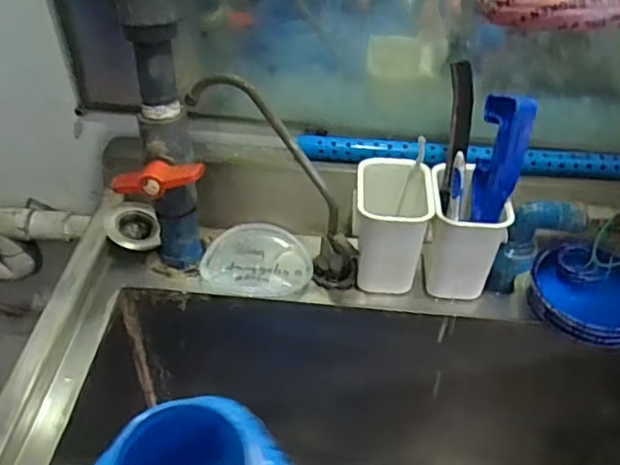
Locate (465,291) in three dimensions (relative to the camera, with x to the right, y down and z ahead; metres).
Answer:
(0.159, 0.060, 0.649)

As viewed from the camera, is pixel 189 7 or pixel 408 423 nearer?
pixel 189 7

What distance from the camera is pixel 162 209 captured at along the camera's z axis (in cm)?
64.2

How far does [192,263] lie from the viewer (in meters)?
0.679

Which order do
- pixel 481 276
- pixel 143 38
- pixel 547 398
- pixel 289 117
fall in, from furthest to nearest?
pixel 547 398 > pixel 289 117 > pixel 481 276 > pixel 143 38

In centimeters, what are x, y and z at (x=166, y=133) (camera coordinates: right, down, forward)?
(-13.4, -9.2, 59.4)

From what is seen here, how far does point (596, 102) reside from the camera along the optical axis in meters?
0.667

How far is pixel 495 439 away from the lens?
894 mm

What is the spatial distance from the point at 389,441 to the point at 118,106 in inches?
23.10

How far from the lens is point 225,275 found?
667 millimetres

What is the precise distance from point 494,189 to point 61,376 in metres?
0.435

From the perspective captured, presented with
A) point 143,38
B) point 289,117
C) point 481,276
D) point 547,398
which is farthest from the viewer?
point 547,398

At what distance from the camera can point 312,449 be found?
0.924m

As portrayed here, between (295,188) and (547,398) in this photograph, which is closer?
(295,188)

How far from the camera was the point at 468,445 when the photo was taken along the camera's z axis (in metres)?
0.891

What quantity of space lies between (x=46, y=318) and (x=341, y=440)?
495mm

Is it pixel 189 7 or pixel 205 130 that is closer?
pixel 189 7

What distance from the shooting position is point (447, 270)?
63.3 cm

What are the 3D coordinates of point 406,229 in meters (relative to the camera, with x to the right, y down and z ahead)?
(0.091, -0.003, 0.598)

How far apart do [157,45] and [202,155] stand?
0.555 ft

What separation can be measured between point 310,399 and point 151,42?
1.874 ft

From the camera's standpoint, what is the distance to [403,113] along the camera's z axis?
28.58 inches

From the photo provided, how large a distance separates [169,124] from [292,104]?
0.164m
